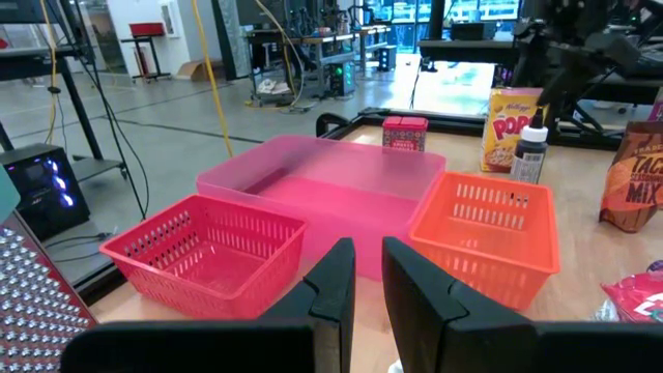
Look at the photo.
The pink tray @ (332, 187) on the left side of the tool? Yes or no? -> Yes.
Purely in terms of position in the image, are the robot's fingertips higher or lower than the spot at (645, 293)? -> Higher.
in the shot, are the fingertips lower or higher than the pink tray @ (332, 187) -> Lower.
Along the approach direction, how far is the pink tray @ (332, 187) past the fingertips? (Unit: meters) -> 0.379m forward.
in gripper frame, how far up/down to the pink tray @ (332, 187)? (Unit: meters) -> 0.113m down.
